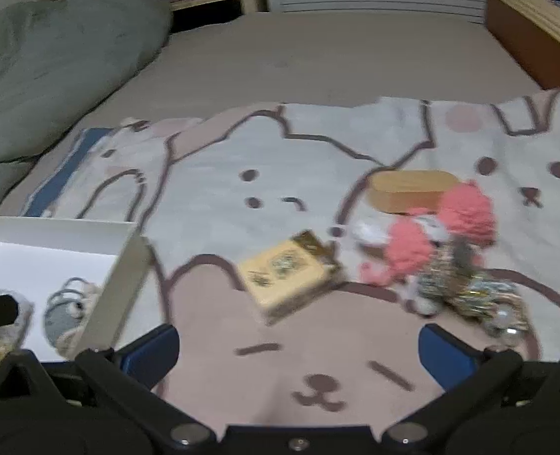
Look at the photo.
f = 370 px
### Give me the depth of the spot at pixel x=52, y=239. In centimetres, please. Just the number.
39.0

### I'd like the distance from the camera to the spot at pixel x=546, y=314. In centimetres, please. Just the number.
23.3

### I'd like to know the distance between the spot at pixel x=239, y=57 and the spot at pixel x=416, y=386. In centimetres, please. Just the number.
72.8

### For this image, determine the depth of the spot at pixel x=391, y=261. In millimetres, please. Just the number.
282

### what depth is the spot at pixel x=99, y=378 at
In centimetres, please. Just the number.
7.1

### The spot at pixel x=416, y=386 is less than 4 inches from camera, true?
No

